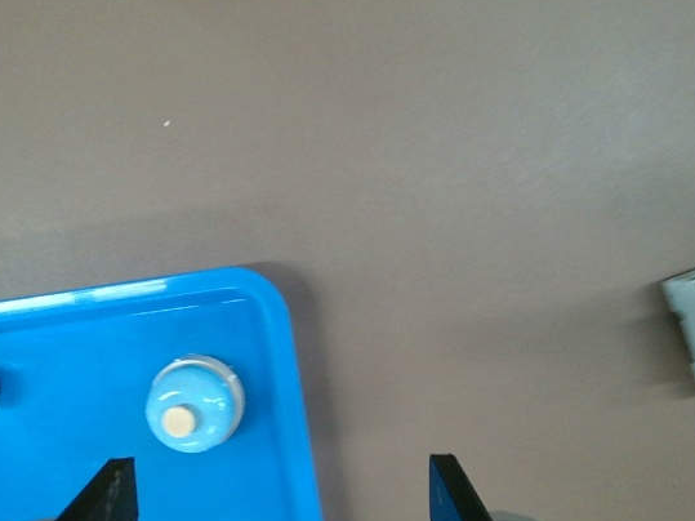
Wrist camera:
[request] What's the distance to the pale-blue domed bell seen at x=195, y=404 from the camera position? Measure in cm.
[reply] Depth: 32 centimeters.
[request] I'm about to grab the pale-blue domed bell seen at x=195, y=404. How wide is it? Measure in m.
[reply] Close to 0.06 meters.
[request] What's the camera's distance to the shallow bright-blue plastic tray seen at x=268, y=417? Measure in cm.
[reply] Roughly 35 centimeters from the viewpoint.
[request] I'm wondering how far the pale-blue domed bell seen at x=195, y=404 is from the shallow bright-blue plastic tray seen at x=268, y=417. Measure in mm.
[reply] The distance is about 58 millimeters.
